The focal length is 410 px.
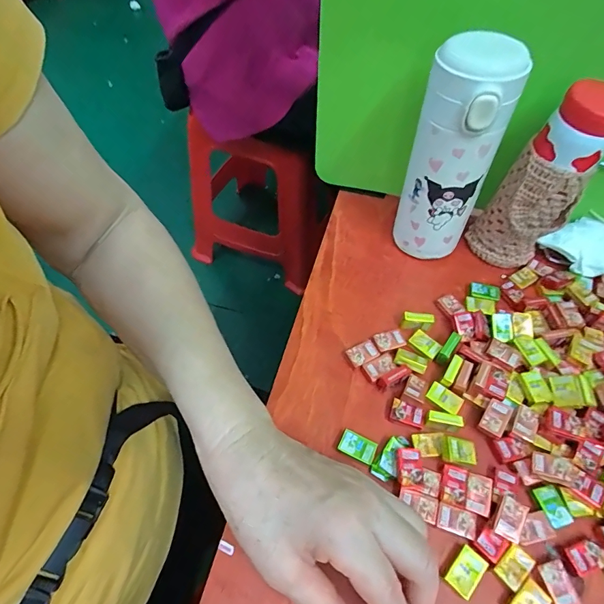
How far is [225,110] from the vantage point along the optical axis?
897 millimetres

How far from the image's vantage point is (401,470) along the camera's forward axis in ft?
0.909

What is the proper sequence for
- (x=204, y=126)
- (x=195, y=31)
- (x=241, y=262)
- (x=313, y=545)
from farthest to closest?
(x=241, y=262) > (x=204, y=126) > (x=195, y=31) > (x=313, y=545)

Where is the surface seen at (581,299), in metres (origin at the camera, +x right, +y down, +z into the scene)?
(0.250, -0.002, 0.366)

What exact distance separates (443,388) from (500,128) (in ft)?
0.639

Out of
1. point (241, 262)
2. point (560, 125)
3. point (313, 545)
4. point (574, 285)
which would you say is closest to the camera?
point (313, 545)

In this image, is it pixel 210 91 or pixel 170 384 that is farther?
pixel 210 91

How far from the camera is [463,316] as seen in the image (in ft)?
1.145

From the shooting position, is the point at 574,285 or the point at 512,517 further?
the point at 574,285

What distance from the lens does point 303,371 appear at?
1.073ft

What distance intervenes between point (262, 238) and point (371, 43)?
2.733 ft

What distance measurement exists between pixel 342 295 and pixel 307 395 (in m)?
0.104

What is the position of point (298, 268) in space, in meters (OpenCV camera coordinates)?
(-0.010, -0.094, 1.131)

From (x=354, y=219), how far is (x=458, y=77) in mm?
181

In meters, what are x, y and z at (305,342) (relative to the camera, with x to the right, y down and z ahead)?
(0.003, 0.034, 0.343)

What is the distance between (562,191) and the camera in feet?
1.059

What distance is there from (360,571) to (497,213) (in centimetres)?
31.6

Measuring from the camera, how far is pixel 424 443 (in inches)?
11.61

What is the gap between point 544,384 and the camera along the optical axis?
0.317 m

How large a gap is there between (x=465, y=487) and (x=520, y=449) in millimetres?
52

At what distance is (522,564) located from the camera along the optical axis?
25.5 cm

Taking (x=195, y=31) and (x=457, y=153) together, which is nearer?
(x=457, y=153)

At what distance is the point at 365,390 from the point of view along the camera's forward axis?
328 millimetres
